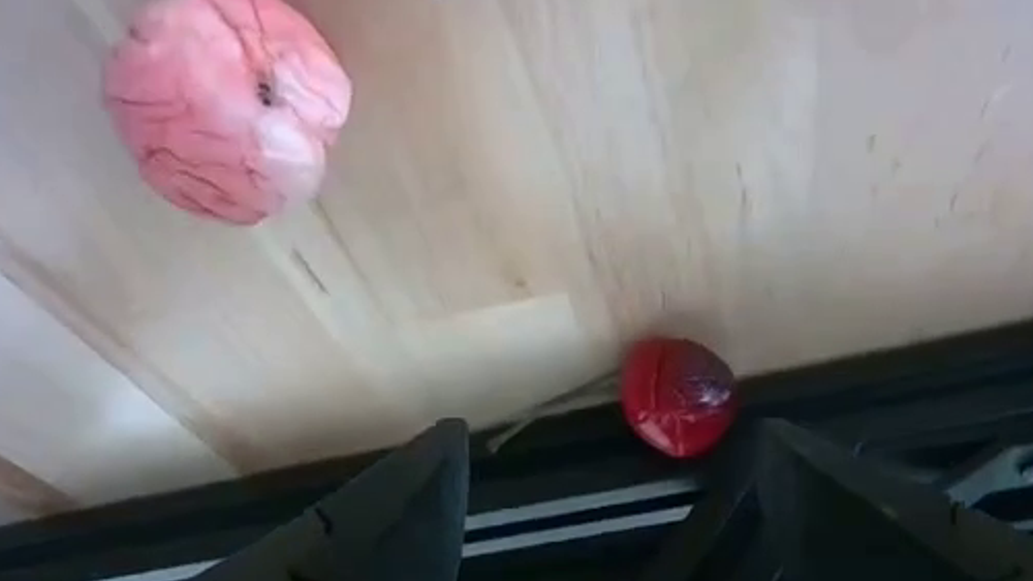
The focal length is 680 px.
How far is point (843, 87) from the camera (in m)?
0.10
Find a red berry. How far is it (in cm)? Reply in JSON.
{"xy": [676, 379], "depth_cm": 12.7}
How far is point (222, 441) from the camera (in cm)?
15.2
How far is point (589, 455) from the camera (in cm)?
14.2
